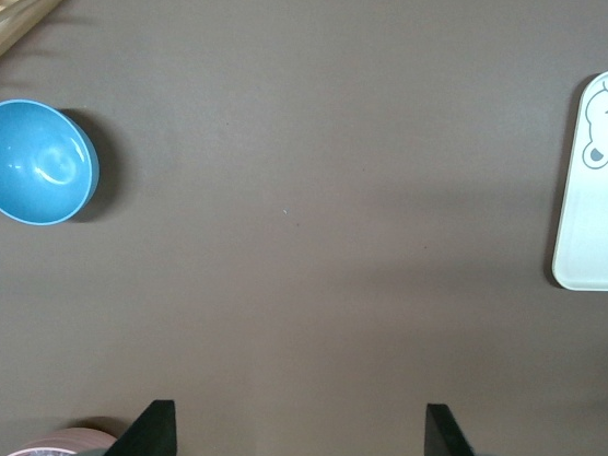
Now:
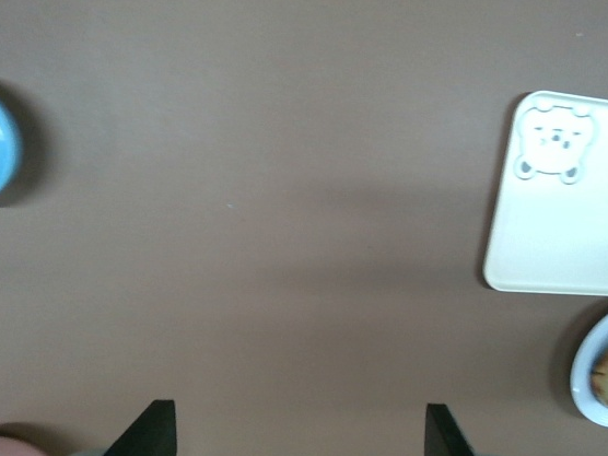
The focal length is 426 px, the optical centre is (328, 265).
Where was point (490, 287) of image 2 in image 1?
[560, 286]
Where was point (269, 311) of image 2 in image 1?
[327, 314]
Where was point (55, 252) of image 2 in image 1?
[129, 261]
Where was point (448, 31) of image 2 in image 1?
[502, 18]
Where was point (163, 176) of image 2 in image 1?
[222, 186]
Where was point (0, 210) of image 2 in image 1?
[82, 225]
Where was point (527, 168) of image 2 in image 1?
[598, 156]
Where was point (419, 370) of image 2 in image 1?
[484, 374]
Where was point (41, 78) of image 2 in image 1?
[114, 104]
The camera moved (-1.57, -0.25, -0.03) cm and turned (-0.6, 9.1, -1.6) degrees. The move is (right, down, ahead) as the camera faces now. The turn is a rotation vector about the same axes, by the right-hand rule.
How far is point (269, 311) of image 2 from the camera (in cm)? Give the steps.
Same point in image 1: (327, 314)
Lens distortion: small
Corrected for the turn = (327, 314) rotated by (0.6, -9.1, 1.6) degrees = (257, 309)
Shift in x = 257 - 269 = -12 px
Pixels from centre = 257 - 328 = -71 px
Depth = (focal length * move right - pixels from centre * move ahead) / shift = (426 * (-1.57) - (-71) * (-0.03)) / (-12) = (-668.82 - 2.13) / (-12) = -670.95 / (-12) = 55.9 cm
